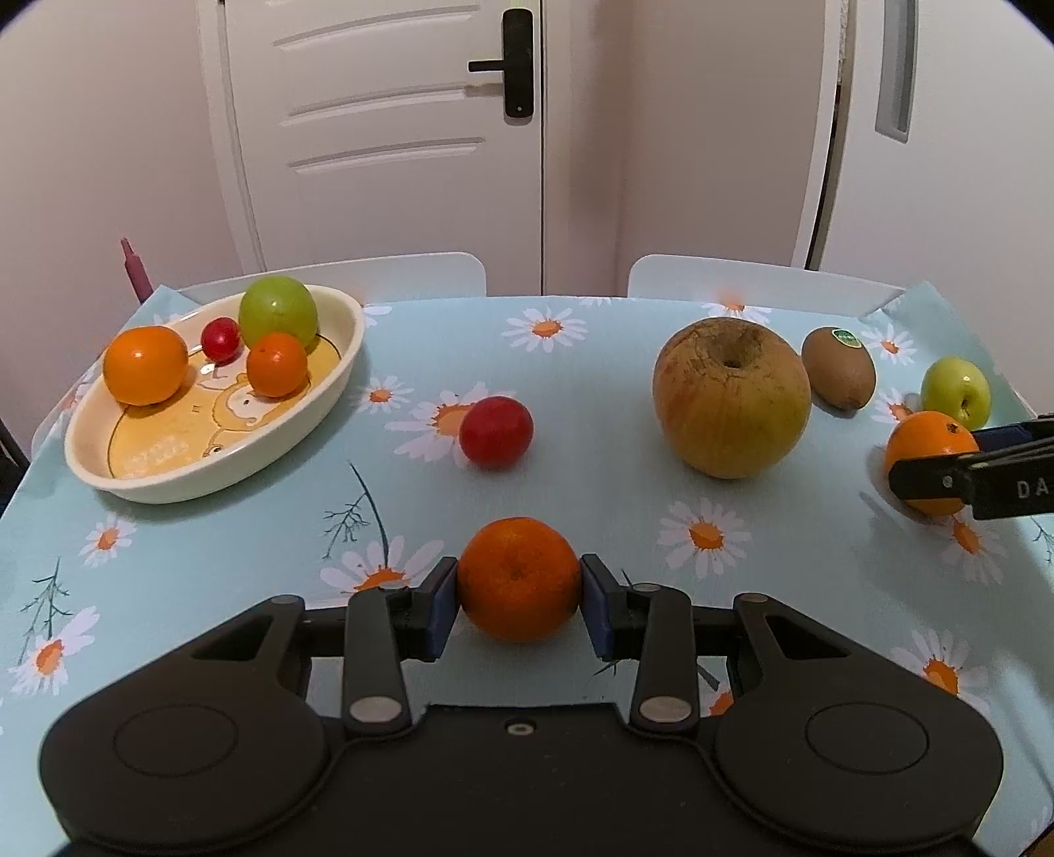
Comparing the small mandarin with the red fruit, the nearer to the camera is the small mandarin.
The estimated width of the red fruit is 3.1 centimetres.
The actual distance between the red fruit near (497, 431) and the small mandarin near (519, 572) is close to 8.7 centimetres.
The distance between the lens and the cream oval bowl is 18.2 centimetres.
